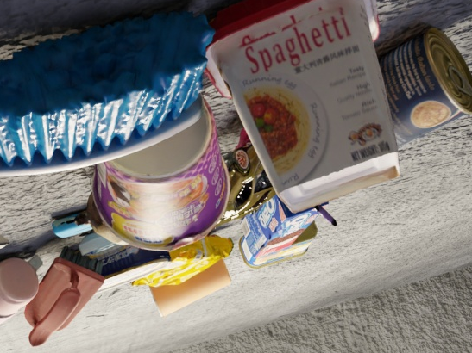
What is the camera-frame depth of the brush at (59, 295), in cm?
95.1
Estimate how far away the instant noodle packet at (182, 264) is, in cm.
112.4
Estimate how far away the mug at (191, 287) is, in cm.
123.5
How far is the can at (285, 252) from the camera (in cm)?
114.3
